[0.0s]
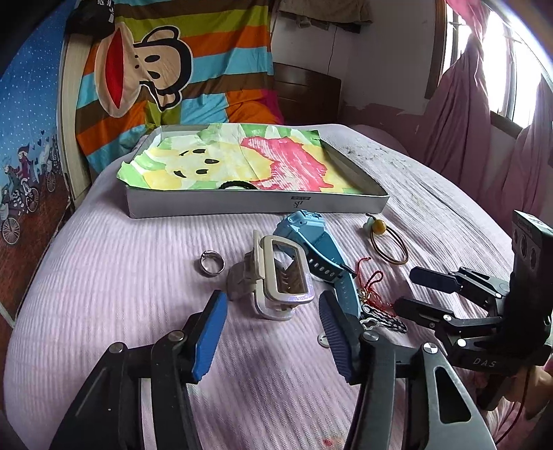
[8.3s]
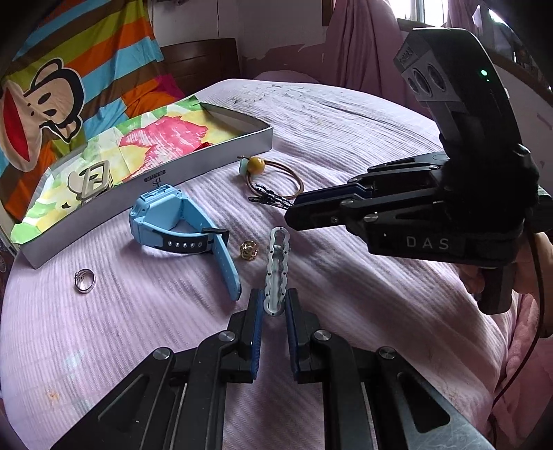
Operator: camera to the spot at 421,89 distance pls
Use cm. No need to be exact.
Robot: I'd say 8 cm.
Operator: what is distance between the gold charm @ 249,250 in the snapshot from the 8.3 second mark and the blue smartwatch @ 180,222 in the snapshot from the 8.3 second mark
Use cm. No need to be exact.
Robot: Roughly 7 cm in a straight line.
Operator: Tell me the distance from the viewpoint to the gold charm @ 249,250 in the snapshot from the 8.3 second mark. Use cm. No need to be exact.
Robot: Roughly 16 cm from the viewpoint.
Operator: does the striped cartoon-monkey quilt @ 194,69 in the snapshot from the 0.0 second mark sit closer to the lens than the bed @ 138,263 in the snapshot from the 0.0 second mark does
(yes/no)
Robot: no
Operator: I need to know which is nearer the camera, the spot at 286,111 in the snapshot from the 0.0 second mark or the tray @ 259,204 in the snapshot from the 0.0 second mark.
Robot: The tray @ 259,204 in the snapshot from the 0.0 second mark is nearer the lens.
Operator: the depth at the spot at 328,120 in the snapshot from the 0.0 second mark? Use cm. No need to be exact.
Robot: Estimated at 157 cm.
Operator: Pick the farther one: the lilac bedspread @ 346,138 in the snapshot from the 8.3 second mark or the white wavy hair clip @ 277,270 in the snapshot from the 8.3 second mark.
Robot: The lilac bedspread is further away.
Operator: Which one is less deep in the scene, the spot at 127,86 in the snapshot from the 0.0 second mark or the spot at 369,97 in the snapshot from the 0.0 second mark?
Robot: The spot at 127,86 in the snapshot from the 0.0 second mark is closer.
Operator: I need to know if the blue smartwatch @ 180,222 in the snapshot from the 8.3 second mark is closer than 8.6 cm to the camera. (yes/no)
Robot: no
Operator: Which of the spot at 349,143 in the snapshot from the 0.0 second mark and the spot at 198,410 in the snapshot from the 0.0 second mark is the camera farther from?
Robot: The spot at 349,143 in the snapshot from the 0.0 second mark lies farther out.
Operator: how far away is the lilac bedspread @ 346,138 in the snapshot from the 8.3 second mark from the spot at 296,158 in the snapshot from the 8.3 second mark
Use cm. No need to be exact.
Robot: ~8 cm
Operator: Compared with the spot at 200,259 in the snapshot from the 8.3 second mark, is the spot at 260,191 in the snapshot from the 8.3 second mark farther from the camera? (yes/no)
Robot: yes
